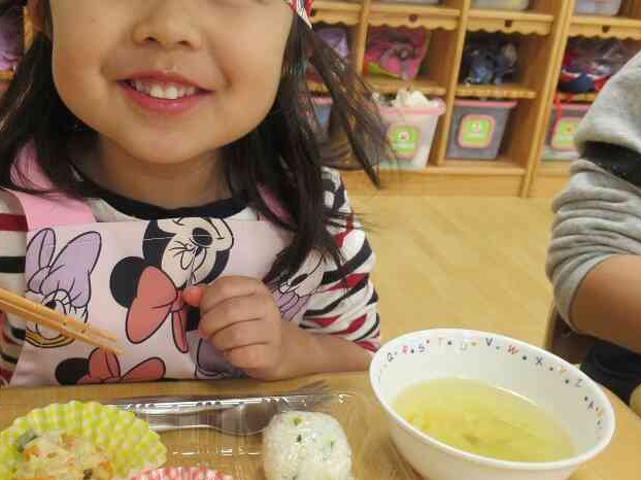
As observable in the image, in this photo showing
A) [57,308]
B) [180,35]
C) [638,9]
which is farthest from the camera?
[638,9]

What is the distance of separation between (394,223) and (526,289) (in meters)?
0.65

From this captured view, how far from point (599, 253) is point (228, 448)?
530 mm

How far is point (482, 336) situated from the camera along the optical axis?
2.37 feet

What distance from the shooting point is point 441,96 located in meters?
3.23

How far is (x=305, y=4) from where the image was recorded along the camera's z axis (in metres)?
0.81

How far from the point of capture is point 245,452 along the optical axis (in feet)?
2.12

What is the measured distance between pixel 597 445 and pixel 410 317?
161 centimetres

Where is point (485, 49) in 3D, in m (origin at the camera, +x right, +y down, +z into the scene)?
(0.72, -0.83, 3.32)

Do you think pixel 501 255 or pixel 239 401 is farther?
pixel 501 255

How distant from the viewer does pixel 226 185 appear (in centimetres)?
93

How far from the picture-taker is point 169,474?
1.93 feet

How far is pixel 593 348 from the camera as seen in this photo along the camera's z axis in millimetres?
1098

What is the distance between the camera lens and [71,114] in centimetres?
90

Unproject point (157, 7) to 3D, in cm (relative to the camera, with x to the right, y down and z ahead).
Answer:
(-15, -21, 65)

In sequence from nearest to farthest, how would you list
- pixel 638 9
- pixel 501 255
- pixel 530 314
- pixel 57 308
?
1. pixel 57 308
2. pixel 530 314
3. pixel 501 255
4. pixel 638 9

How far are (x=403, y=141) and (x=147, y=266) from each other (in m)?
2.41

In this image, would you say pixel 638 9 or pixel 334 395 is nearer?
pixel 334 395

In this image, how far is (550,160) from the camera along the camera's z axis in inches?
139

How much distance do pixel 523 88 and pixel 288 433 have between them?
2952 millimetres

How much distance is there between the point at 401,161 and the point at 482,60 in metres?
0.57

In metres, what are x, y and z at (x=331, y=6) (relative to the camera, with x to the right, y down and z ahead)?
(0.04, -0.90, 2.89)

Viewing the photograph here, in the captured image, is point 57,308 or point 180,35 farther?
point 57,308
